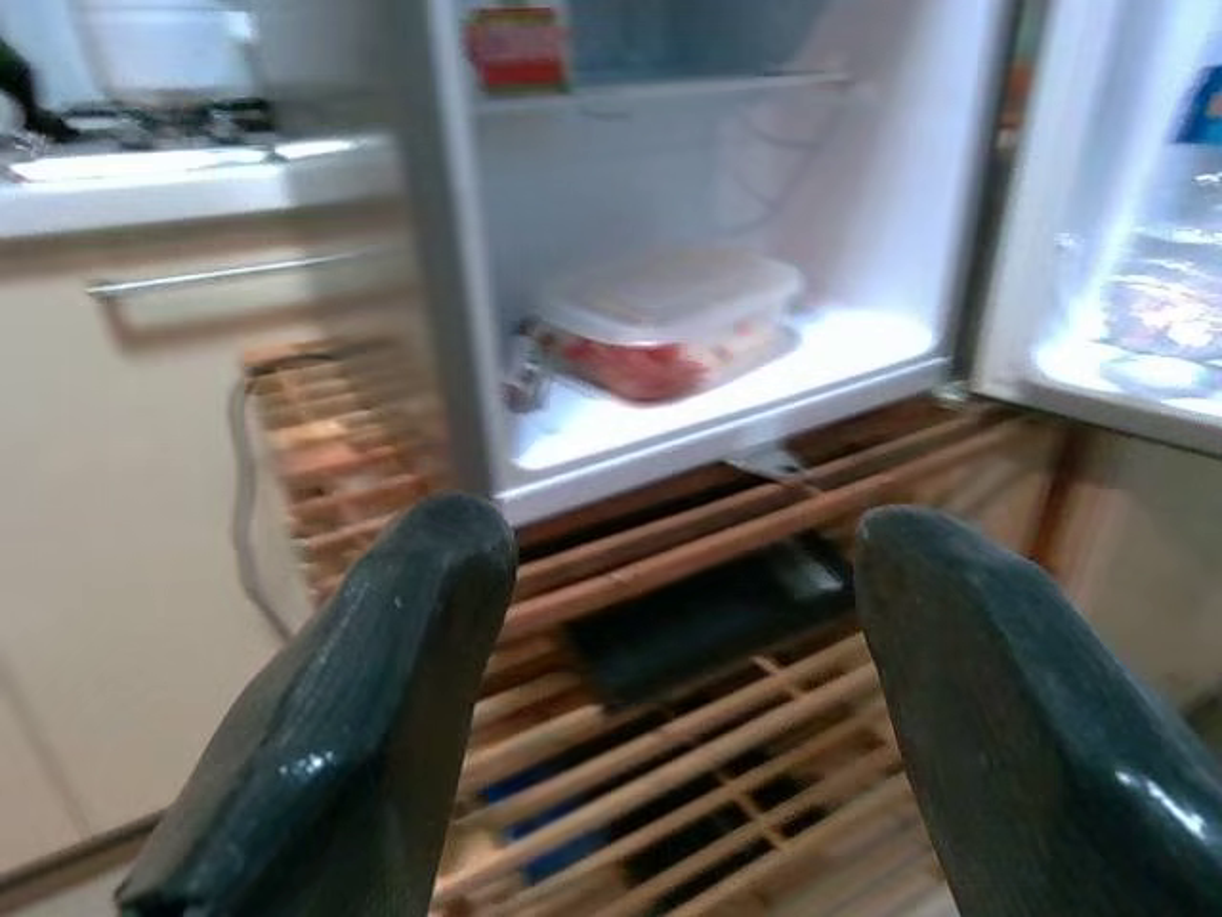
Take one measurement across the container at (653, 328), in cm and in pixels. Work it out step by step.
Actual span ≈ 19.4 cm
Edges: (554, 355), (803, 288)
Span in pixels = √((803 − 554)² + (355 − 288)²) = 258 px
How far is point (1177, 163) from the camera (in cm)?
39.4
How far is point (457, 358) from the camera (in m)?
0.41
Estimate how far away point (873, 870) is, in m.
0.90
